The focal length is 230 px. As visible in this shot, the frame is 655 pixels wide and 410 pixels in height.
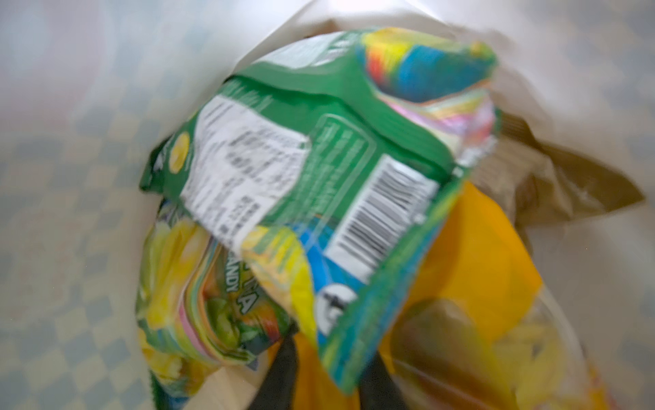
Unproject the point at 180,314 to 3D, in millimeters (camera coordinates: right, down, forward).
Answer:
(-65, 46, 101)

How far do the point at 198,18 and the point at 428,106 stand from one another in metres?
0.11

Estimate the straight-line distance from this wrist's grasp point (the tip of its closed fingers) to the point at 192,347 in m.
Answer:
0.06

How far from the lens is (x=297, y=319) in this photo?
6.4 centimetres

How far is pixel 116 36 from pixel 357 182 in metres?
0.11

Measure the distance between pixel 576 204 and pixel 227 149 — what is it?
17.7cm

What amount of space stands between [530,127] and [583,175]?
3.3 centimetres

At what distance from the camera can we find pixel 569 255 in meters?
0.13

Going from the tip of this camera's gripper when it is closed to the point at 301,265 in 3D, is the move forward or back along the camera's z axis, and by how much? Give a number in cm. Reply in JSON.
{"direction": "back", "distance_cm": 2.6}

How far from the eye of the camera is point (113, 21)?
0.09 metres

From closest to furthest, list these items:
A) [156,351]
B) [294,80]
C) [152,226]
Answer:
[294,80] → [156,351] → [152,226]

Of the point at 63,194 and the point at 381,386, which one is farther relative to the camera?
the point at 63,194

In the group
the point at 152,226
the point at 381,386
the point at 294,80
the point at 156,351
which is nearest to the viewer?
the point at 381,386

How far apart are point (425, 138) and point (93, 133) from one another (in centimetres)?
13.7

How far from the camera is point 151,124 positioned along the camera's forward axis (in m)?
0.12

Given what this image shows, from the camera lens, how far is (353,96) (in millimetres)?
74

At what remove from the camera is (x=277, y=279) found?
7.0 centimetres

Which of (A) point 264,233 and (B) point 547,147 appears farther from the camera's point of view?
(B) point 547,147

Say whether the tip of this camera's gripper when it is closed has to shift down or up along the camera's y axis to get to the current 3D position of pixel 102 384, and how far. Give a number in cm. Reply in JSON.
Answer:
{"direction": "down", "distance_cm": 3.4}

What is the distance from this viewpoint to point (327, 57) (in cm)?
8.7

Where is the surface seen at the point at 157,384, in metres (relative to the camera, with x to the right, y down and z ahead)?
(-0.088, 0.089, 0.119)

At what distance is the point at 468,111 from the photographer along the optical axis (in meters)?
0.07

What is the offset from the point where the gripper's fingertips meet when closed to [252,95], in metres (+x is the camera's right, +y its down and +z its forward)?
(-0.030, -0.092, 0.001)

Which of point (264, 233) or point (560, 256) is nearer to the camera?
point (264, 233)

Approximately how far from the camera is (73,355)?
0.350 ft

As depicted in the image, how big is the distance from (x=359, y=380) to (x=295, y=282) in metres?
0.03

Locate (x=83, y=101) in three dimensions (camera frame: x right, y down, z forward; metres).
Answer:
(-0.100, -0.039, 0.094)
